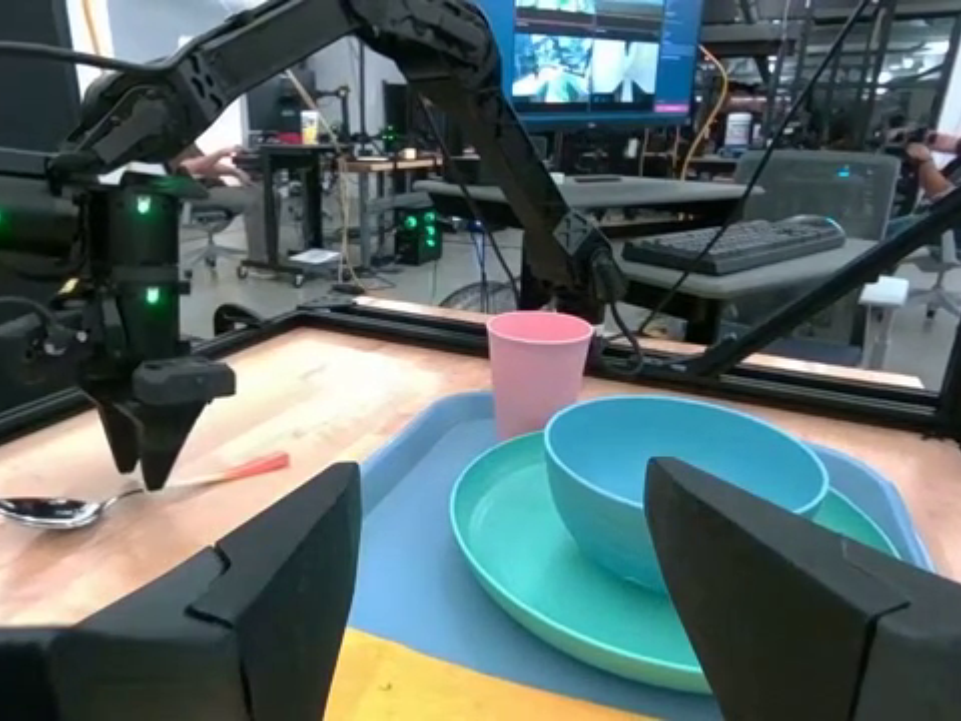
Question: Measure how far the spoon is from the gripper's fingertips. [centimetres]
Answer: approx 41.7 centimeters

Question: Tell me the distance from the viewpoint to the teal bowl at (613, 431). [centimetres]
Answer: Close to 43.4 centimeters.

Question: how much to nudge the hand left or right for the teal bowl at (613, 431)
[centimetres]
Answer: Something like 10.6 centimeters right.

